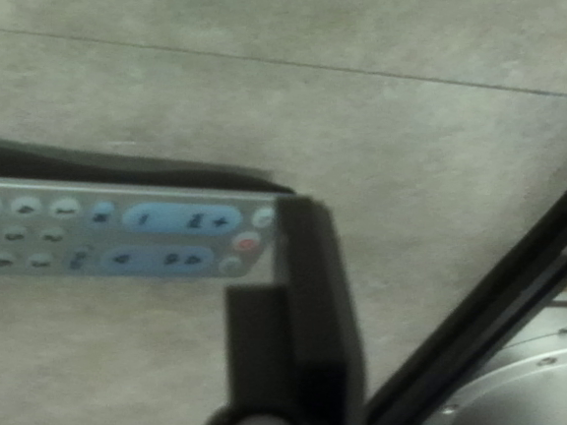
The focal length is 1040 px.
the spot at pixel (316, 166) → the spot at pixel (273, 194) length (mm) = 27
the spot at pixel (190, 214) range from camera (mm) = 342
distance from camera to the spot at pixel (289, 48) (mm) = 319
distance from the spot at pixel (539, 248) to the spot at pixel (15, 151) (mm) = 218
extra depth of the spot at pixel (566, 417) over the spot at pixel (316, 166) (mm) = 135
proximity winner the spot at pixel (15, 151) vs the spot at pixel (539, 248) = spot at pixel (15, 151)
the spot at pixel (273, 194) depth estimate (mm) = 350
